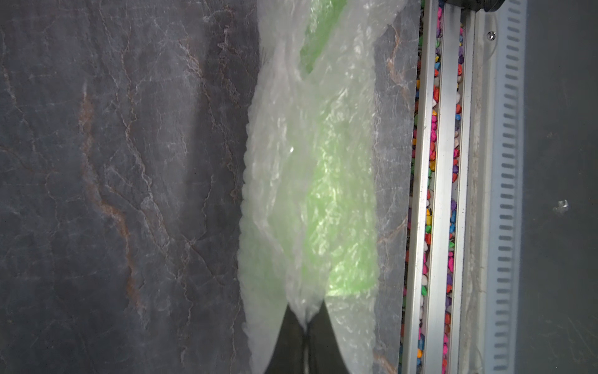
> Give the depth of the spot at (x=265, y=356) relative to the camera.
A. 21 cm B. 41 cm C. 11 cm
C
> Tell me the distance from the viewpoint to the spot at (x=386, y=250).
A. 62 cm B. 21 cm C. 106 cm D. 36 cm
B
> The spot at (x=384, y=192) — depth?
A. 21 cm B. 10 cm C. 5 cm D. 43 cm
A
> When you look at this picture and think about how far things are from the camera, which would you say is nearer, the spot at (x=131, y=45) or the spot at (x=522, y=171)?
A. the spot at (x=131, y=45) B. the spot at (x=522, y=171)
A
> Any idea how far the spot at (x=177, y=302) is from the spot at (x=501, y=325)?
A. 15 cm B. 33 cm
B
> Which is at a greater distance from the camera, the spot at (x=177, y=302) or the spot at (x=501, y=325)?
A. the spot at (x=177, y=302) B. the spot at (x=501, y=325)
B
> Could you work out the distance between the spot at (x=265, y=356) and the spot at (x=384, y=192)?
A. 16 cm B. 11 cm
A
